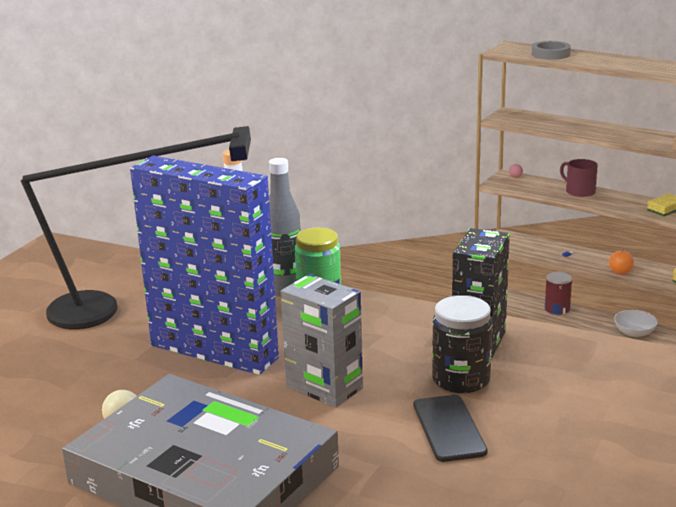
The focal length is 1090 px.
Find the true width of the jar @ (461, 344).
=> 0.08 m
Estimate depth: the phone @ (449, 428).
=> 1.46 m
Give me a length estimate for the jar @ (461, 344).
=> 0.14 m
